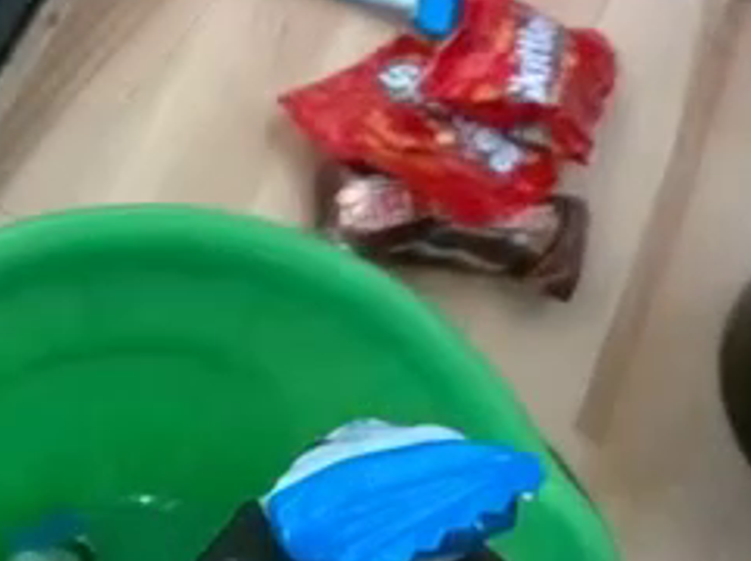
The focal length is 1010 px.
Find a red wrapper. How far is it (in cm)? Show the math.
Position in the image: (521, 73)
Edges: (451, 37), (602, 105)
Size in pixels = sqrt((602 - 451)**2 + (105 - 37)**2) = 166 px
True size ~ 5.9 cm
Depth = focal length * true size / size in pixels = 1010 * 5.9 / 166 = 35.9 cm
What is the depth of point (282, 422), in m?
0.251
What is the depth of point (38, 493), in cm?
27.4
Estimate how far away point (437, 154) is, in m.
0.342
